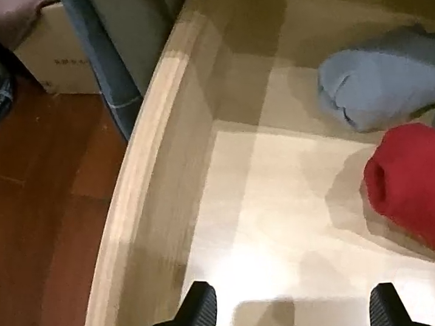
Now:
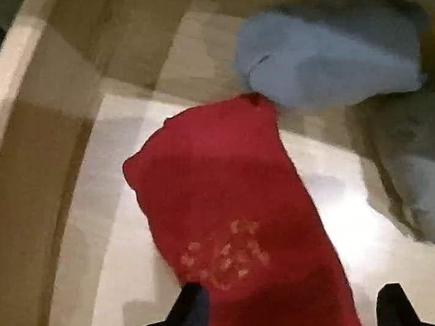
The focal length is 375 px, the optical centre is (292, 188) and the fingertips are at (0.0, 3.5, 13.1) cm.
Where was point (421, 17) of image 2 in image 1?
out of view
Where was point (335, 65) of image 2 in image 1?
[396, 76]
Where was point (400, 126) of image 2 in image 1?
out of view
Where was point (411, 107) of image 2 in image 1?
out of view
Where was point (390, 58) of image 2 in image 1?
[432, 68]
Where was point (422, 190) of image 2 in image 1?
out of view
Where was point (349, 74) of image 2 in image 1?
[407, 82]
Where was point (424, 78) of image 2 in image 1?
out of view
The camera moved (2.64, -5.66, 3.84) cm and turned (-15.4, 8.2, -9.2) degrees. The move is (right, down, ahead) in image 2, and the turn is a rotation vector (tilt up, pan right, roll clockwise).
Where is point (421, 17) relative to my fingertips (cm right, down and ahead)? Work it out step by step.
Match in image 1: out of view, so can't triangulate
Depth ≈ 16.3 cm
Right of the camera ≈ 6.3 cm
Down from the camera ≈ -8.4 cm
Offset = (right, down, depth) - fingertips = (6.3, -8.4, 16.3) - (0.0, 3.5, 13.1) = (6.3, -11.9, 3.2) cm
Between the fingers? no
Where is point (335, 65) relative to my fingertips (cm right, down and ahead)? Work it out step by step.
Match in image 1: (396, 76)
Lens distortion: significant, but it mostly cancels in the depth
Without the rotation = (396, 76) rotated by (15.4, -8.2, 9.2) degrees = (375, -23)
Disparity in y = -23 - 65 = -88 px
Pixels from centre = -23 - 188 = -211 px
Depth = (focal length * move down - pixels from centre * move ahead) / disparity = (375 * (-5.66) - (-211) * 3.84) / (-88) = (-2122.5 - (-810.24)) / (-88) = -1312.26 / (-88) = 14.9 cm
Right of the camera ≈ 1.8 cm
Down from the camera ≈ -5.1 cm
Offset = (right, down, depth) - fingertips = (1.8, -5.1, 14.9) - (0.0, 3.5, 13.1) = (1.8, -8.6, 1.8) cm
Between the fingers? no
